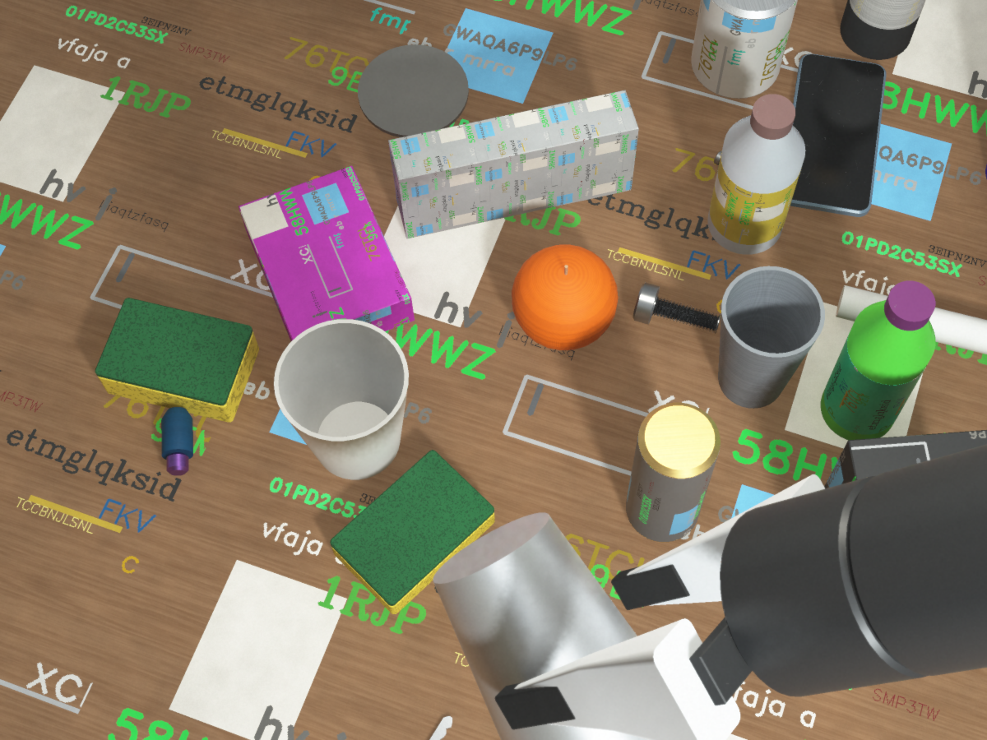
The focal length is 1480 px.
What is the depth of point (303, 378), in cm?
104.7
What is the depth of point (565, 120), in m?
1.113
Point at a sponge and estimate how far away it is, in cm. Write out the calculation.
Position in the image: (178, 359)
Opposite edges: (106, 342), (249, 376)
Span in the image = √((249 − 106)² + (376 − 342)²) = 147 px
True span ≈ 10.7 cm
Depth = focal length × true span ÷ span in the image = 1480 × 10.7 ÷ 147 = 107.7 cm
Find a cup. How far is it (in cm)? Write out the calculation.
Position in the image: (527, 614)
Opposite edges: (474, 675), (620, 613)
Span in the image = √((620 − 474)² + (675 − 613)²) = 159 px
True span ≈ 7.0 cm
Depth = focal length × true span ÷ span in the image = 1480 × 7.0 ÷ 159 = 65.2 cm
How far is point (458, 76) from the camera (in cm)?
123.4
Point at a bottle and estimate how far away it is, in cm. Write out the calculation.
Position in the image: (757, 178)
Opposite edges: (720, 163), (796, 185)
Span in the image = √((796 − 720)² + (185 − 163)²) = 79 px
True span ≈ 5.8 cm
Depth = focal length × true span ÷ span in the image = 1480 × 5.8 ÷ 79 = 108.7 cm
